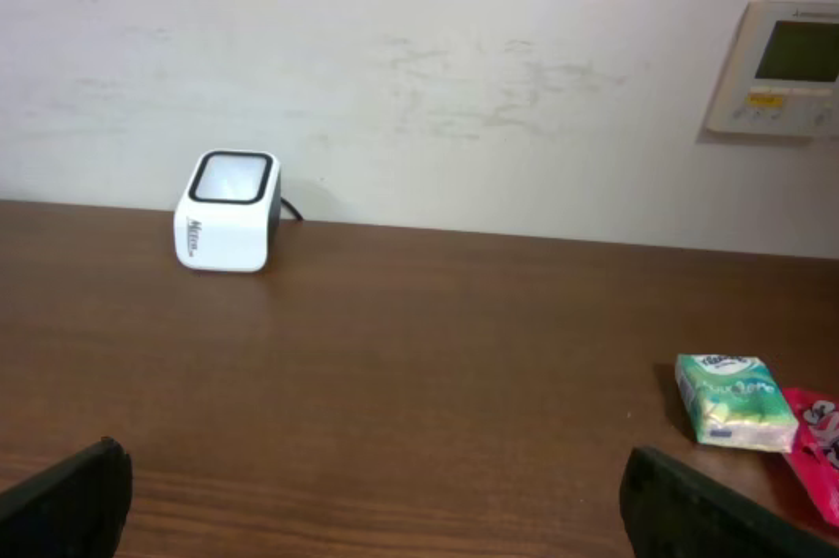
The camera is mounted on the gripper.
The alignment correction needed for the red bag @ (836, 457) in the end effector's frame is 11 inches to the right and 6 inches down.
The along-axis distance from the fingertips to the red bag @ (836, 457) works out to 6 inches.
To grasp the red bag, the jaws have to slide right.
